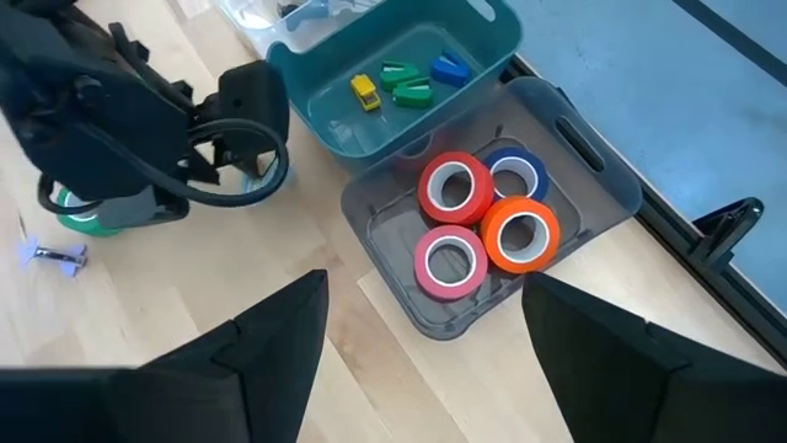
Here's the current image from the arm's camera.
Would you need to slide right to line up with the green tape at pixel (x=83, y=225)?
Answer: Nope
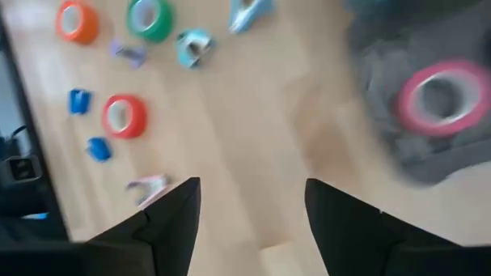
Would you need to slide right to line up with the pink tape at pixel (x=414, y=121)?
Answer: Yep
